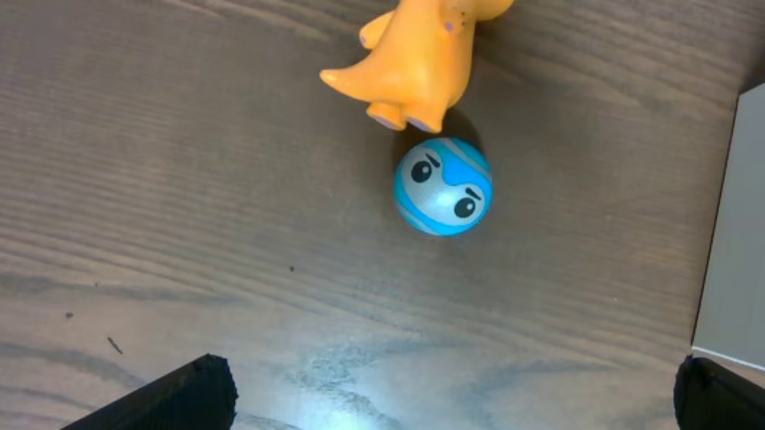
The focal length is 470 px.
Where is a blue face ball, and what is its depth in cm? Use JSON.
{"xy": [443, 191], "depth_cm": 25.6}
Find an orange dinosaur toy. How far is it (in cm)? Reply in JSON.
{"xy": [408, 77], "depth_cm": 26.3}
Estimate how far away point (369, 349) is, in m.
0.304
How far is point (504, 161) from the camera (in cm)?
32.2
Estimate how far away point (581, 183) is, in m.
0.325
